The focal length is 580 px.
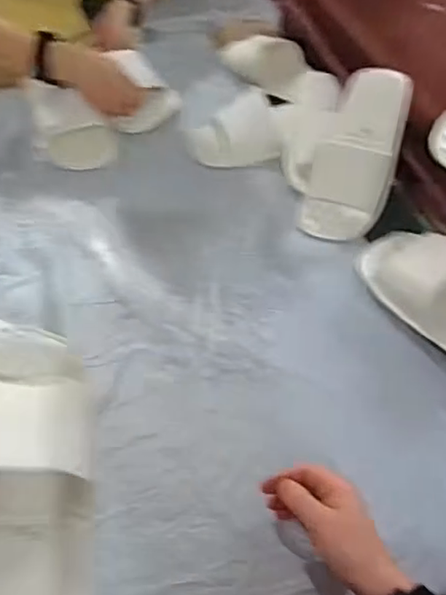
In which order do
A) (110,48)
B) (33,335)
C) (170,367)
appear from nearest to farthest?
(33,335)
(170,367)
(110,48)

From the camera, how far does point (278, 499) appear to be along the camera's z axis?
0.52 metres

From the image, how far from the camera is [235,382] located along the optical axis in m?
0.65

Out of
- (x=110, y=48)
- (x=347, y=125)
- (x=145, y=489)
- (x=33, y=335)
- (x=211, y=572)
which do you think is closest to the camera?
(x=33, y=335)

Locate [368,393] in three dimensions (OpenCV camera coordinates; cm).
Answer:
(16.1, 10.9, 64.5)

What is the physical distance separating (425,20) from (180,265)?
0.49 metres

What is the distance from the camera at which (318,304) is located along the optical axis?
0.72 m

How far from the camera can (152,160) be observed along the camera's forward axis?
34.83 inches

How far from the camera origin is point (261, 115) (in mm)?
882

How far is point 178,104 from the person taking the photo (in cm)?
92.9

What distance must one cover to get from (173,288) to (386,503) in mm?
353

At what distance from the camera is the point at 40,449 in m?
0.41

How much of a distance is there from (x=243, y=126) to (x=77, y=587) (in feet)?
2.23

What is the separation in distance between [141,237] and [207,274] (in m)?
0.11

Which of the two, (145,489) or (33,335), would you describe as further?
(145,489)

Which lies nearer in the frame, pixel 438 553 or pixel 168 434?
pixel 438 553

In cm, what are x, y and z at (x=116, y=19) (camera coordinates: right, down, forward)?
(-17.0, -42.6, 100.4)

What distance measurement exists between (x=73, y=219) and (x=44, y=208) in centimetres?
4.9

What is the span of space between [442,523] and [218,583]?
0.23m

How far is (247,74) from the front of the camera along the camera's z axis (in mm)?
1027

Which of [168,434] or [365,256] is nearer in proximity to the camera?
[168,434]

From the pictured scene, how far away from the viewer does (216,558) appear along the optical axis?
1.726 feet

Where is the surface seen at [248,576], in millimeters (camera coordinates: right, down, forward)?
(25, 263, 513)
